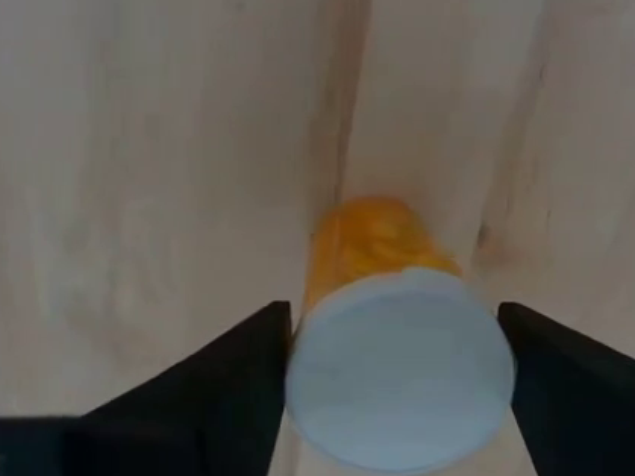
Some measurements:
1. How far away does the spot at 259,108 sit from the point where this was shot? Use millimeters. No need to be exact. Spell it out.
one hundred forty-five millimetres
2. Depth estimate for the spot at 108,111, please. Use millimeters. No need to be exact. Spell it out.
one hundred forty-five millimetres
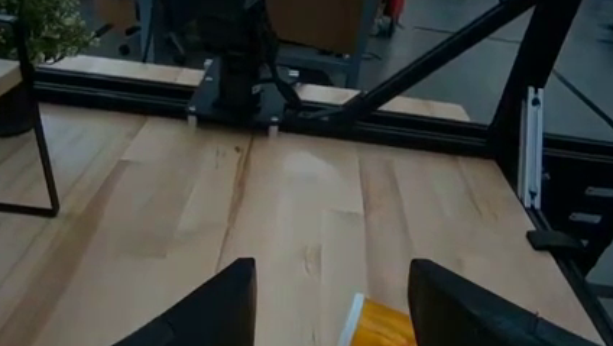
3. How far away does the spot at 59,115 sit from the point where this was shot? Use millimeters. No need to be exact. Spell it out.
five hundred ninety-seven millimetres
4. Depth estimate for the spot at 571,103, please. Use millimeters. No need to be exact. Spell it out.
three thousand three hundred eighteen millimetres
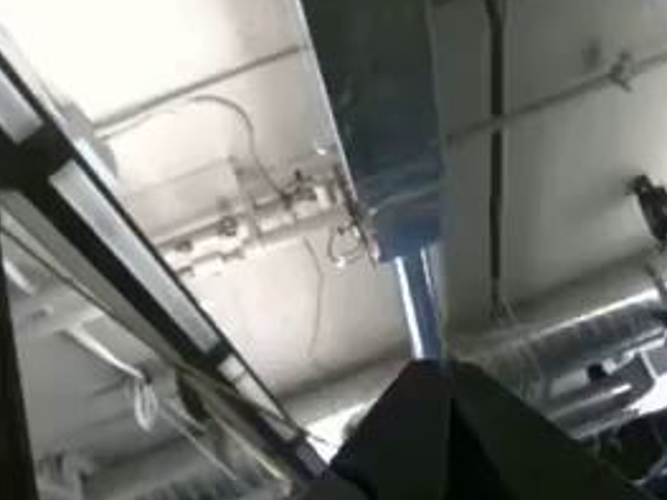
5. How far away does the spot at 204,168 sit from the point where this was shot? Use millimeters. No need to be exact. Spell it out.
two thousand eight hundred fifty-nine millimetres
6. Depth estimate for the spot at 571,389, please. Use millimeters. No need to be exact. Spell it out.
four thousand eight hundred eighty-nine millimetres
